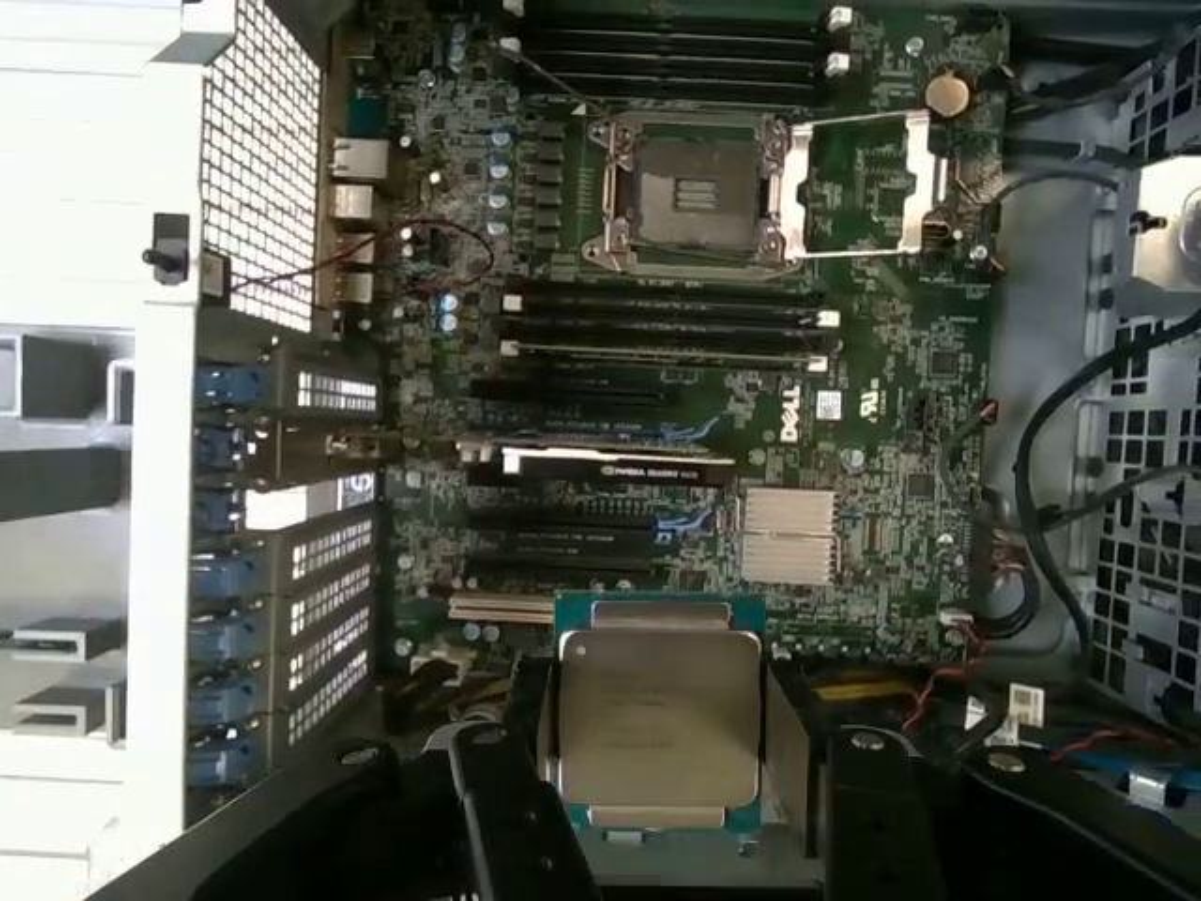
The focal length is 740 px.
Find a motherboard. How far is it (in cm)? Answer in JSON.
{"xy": [689, 271], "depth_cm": 34.9}
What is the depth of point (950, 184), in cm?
34.9
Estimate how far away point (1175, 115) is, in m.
0.324
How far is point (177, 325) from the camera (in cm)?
20.2
